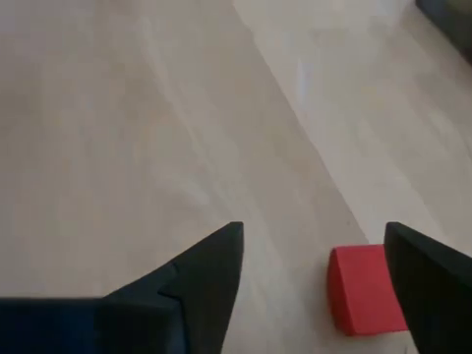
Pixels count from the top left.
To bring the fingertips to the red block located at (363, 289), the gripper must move 2.5 cm right, 4.0 cm down and 1.9 cm forward.
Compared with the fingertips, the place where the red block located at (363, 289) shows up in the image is lower.
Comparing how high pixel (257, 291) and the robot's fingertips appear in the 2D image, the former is lower.
